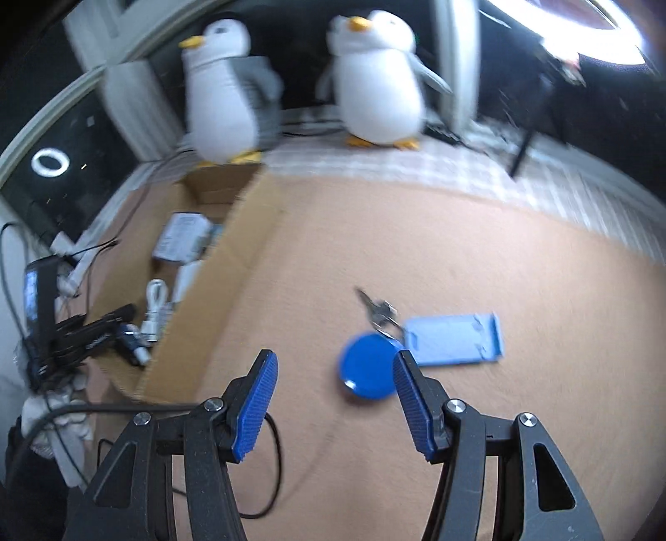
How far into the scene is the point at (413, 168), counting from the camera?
297 mm
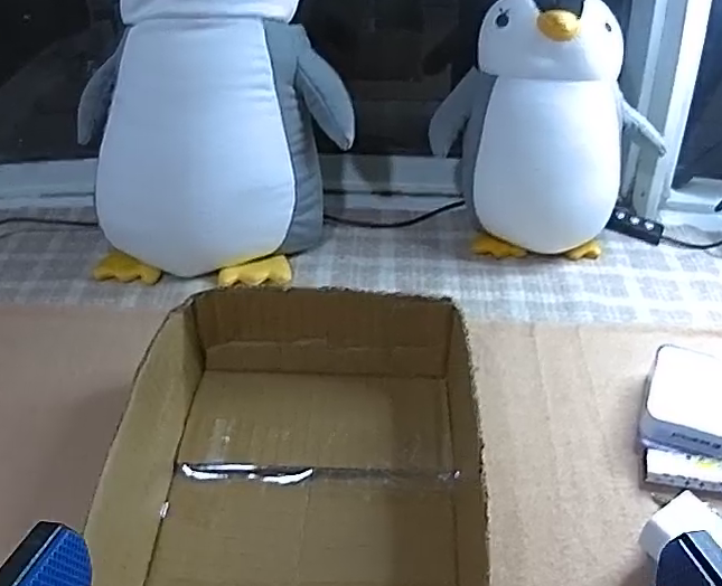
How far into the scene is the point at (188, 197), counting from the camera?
476 mm
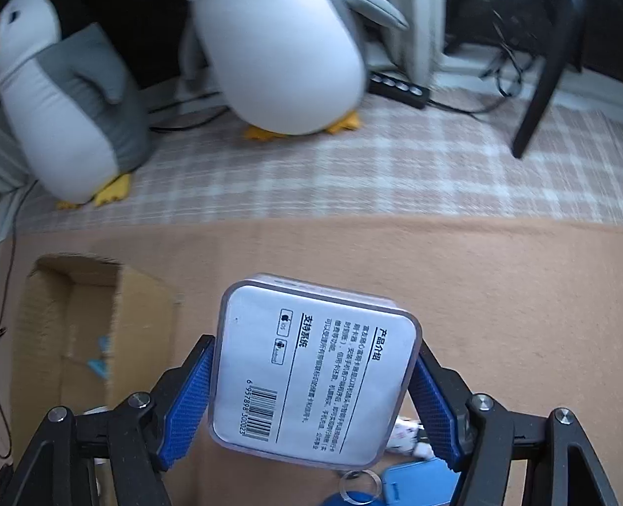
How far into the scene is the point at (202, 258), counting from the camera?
235 mm
